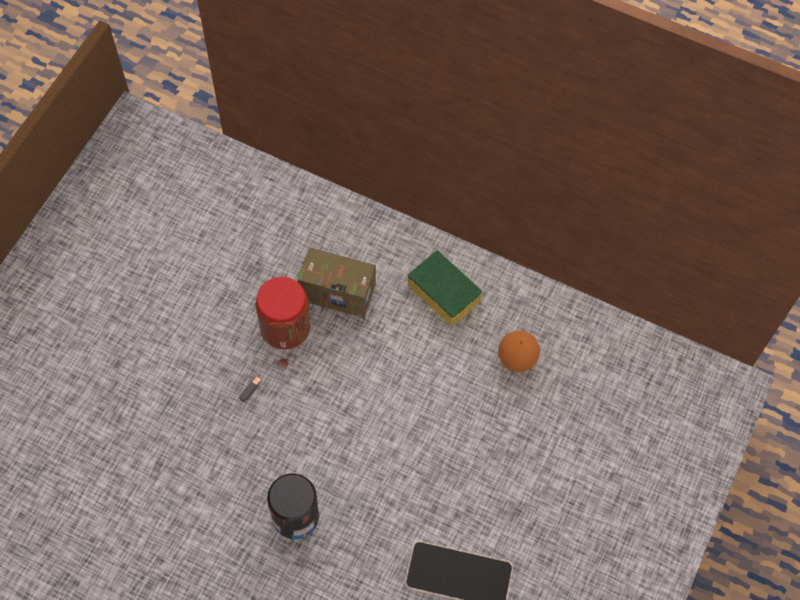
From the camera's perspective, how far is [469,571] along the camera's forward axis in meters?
2.013

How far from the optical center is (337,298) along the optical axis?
2.164 meters

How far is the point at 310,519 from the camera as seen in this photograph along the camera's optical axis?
1.976 meters

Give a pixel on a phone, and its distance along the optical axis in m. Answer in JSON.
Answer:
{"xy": [457, 573], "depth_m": 2.011}

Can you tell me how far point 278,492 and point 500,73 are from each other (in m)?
0.855

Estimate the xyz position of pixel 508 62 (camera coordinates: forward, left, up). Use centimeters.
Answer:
(227.2, -19.0, 41.4)

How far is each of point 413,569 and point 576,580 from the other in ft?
0.827

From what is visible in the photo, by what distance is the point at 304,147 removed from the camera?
2877 millimetres

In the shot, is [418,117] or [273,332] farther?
[418,117]

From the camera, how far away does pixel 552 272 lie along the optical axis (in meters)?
2.831

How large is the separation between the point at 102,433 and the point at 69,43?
1.554m

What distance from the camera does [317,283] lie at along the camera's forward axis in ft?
7.033

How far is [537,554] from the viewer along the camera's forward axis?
6.675ft

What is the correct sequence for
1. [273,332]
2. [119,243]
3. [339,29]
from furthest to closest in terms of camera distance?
[339,29] > [119,243] > [273,332]

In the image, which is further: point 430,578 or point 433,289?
point 433,289

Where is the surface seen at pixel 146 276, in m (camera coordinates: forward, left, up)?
(2.233, 0.434, 0.039)

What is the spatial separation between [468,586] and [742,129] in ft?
2.821

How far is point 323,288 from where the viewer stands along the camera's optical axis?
2.148 meters

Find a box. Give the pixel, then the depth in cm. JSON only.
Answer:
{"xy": [337, 282], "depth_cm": 214.6}
